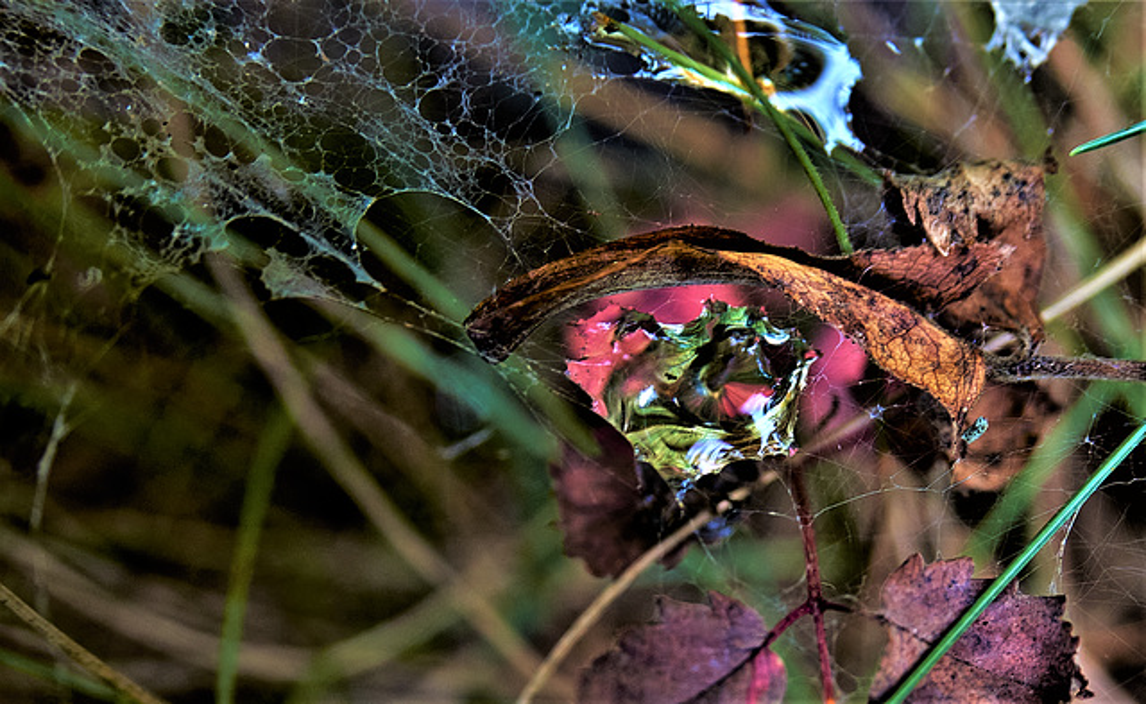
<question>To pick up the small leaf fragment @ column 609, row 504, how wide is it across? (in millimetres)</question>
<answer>My estimate is 11 millimetres.</answer>
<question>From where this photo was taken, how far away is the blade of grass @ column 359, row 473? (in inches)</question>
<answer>I'd estimate 3.2 inches.</answer>
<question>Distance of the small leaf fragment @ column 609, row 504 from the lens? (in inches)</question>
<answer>Maybe 3.0 inches.</answer>
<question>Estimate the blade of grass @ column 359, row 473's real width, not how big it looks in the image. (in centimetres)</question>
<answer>0.3 centimetres or so.</answer>
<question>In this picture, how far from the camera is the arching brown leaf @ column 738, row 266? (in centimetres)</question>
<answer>Depth: 6.2 centimetres.</answer>
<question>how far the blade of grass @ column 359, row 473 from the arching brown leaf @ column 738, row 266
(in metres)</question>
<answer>It comes to 0.045 metres.</answer>
